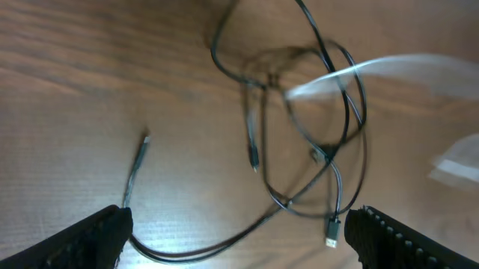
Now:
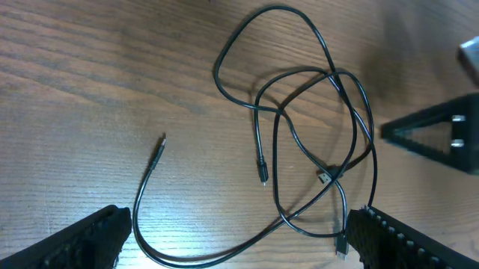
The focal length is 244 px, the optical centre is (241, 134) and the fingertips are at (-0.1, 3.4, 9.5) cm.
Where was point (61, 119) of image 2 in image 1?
[46, 110]
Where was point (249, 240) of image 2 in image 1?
[246, 230]
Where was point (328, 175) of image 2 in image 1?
[322, 156]
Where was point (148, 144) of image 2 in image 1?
[138, 134]
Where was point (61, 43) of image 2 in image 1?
[41, 31]
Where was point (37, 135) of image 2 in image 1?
[21, 128]
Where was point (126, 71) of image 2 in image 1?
[112, 58]
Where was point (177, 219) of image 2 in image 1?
[172, 209]
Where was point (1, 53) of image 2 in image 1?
out of view
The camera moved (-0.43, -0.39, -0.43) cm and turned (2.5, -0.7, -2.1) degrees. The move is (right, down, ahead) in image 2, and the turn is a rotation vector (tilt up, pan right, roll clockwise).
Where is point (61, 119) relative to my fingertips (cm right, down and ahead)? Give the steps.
Match in image 1: (46, 110)
Lens distortion: small
Corrected for the turn = (46, 110) rotated by (-2.5, 0.7, 2.1) degrees = (52, 114)
Shift in x = 52 − 61 = -9 px, too small to triangulate
Depth ≈ 21.2 cm
Right of the camera ≈ -15.8 cm
Down from the camera ≈ -1.4 cm
From the fingertips = (right, down, depth) − fingertips = (-15.8, -1.4, 21.2) − (-0.1, 3.4, 9.5) = (-15.7, -4.8, 11.7) cm
Would closing now pinch that exact spot? no
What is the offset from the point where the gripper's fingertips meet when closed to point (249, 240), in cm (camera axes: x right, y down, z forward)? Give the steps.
Match in image 1: (246, 230)
Lens distortion: small
Corrected for the turn = (246, 230) rotated by (-2.5, 0.7, 2.1) degrees = (245, 243)
Shift in x = 245 − 249 = -4 px, too small to triangulate
Depth ≈ 28.2 cm
Right of the camera = (x − centre x) × depth ÷ focal length = (249 − 241) × 28.2 ÷ 244 = 0.9 cm
Down from the camera = (y − centre y) × depth ÷ focal length = (240 − 134) × 28.2 ÷ 244 = 12.3 cm
From the fingertips = (right, down, depth) − fingertips = (0.9, 12.3, 28.2) − (-0.1, 3.4, 9.5) = (1.0, 8.9, 18.7) cm
Would closing now pinch that exact spot? no
